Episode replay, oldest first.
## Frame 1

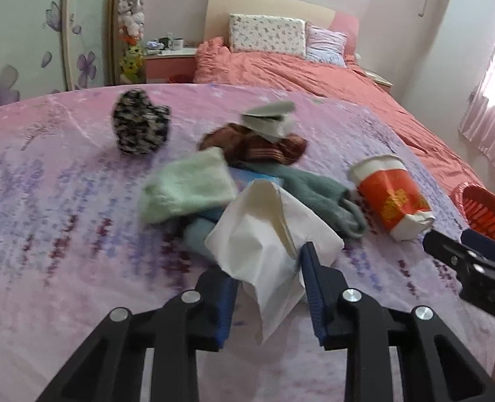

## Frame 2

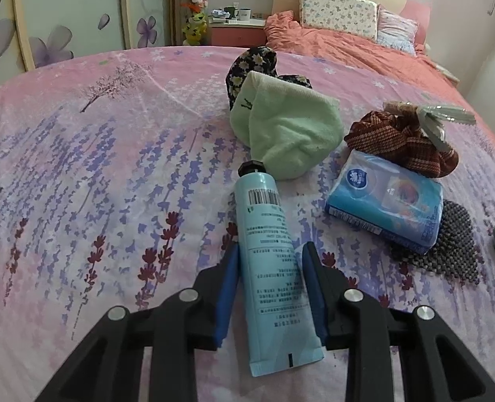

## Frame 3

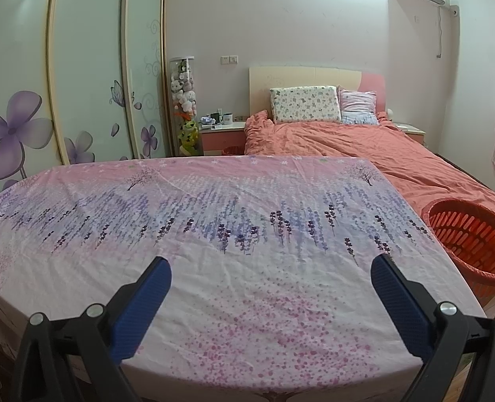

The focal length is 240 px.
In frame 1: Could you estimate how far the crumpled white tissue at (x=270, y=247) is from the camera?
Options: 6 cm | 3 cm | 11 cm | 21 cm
11 cm
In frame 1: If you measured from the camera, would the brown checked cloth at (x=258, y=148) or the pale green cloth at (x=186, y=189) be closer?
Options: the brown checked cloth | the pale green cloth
the pale green cloth
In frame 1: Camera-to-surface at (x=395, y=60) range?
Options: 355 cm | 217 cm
217 cm
